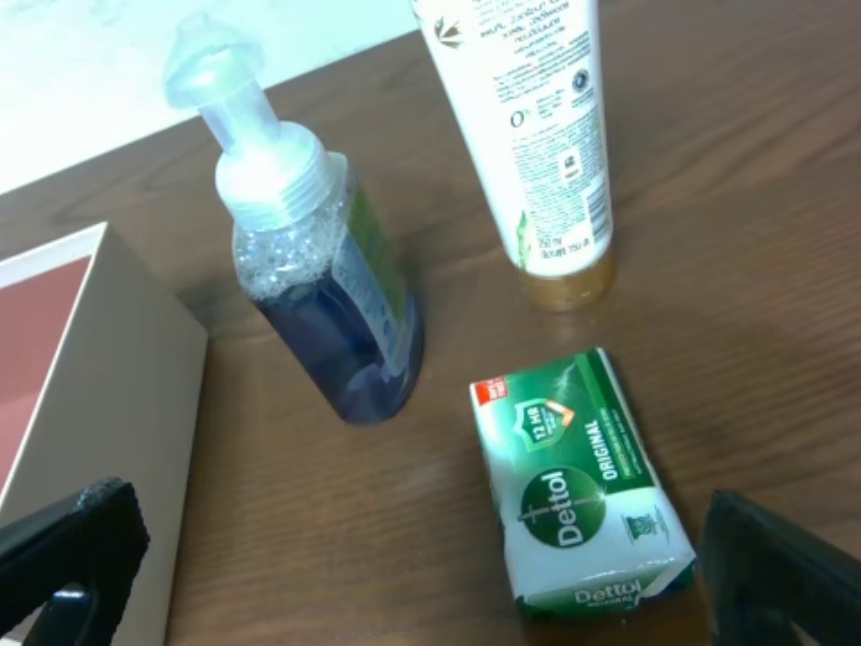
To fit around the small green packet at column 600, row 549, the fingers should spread 2 inches.
